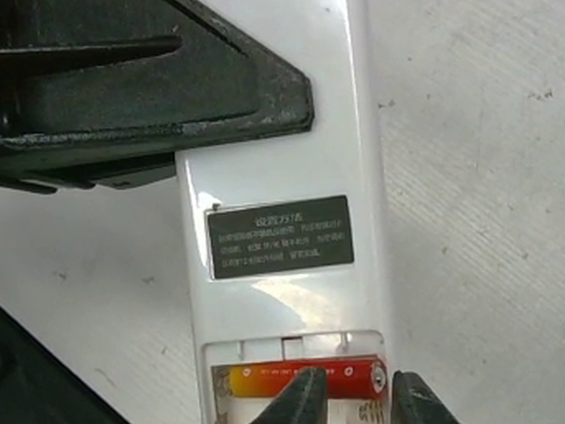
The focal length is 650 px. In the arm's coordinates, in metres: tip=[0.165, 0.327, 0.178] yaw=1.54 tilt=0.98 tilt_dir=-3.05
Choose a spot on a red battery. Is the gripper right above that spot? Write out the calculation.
Red battery: at (356, 378)
Where the gripper would land: (364, 383)
Offset right in the picture: about -0.002 m
Offset up in the picture: about 0.002 m
Picture right, in the arm's axes = (cos(yaw), sin(yaw)) = (cos(1.54), sin(1.54)) = (0.031, 1.000)
Picture up, in the arm's axes = (-sin(yaw), cos(yaw)) = (-1.000, 0.031)
Move = offset right * picture right + offset up * picture up = -0.002 * (0.031, 1.000) + 0.002 * (-1.000, 0.031) = (-0.002, -0.002) m
New position = tip + move = (0.165, 0.327) + (-0.002, -0.002) = (0.163, 0.325) m
Distance to move = sqrt((-0.002)^2 + (-0.002)^2) = 0.003 m
Lined up (within 0.02 m)? 0.003 < 0.02, so yes
